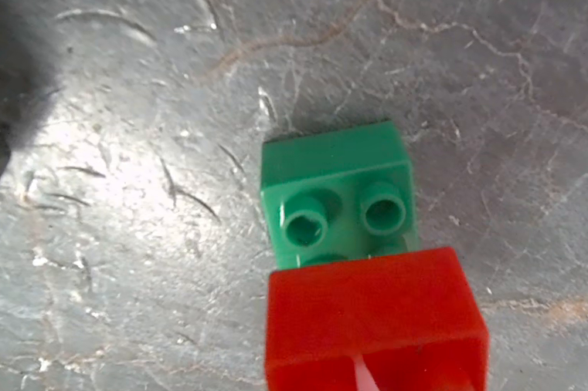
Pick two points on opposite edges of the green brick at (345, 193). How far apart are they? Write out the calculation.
Actual span ≈ 3.2 cm
Opposite edges: (262, 207), (413, 183)
Span in the image = √((413 − 262)² + (207 − 183)²) = 153 px
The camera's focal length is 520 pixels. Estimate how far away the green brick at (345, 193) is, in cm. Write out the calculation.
Depth = focal length × actual span ÷ span in the image = 520 × 3.2 ÷ 153 = 10.9 cm
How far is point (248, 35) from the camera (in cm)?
10.8
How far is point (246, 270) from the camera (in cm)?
13.6
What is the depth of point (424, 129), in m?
0.125
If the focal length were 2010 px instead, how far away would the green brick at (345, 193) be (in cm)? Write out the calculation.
Depth = focal length × actual span ÷ span in the image = 2010 × 3.2 ÷ 153 = 42.0 cm
